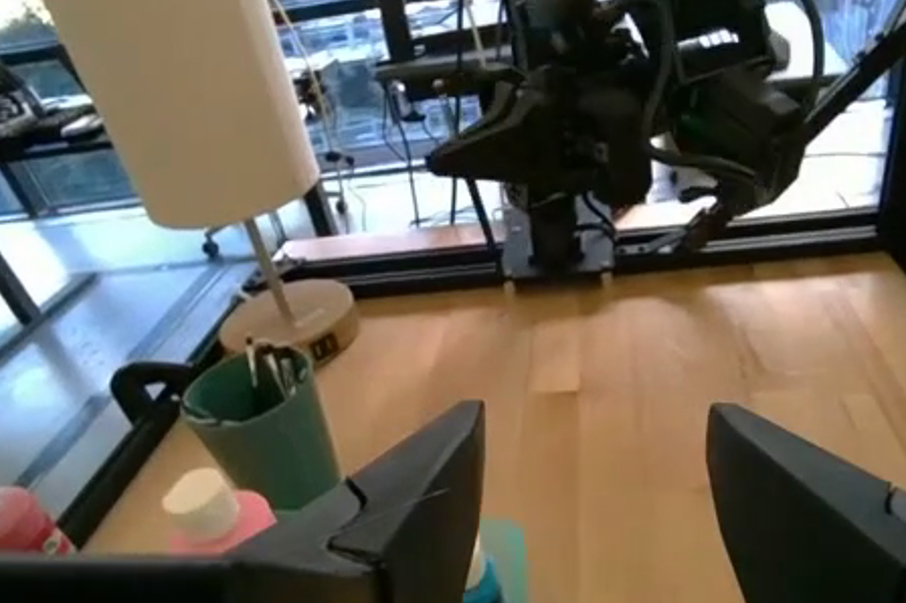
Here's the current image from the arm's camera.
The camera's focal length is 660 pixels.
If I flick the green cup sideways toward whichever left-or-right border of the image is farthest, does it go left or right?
Right

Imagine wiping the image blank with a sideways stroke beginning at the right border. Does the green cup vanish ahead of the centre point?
No

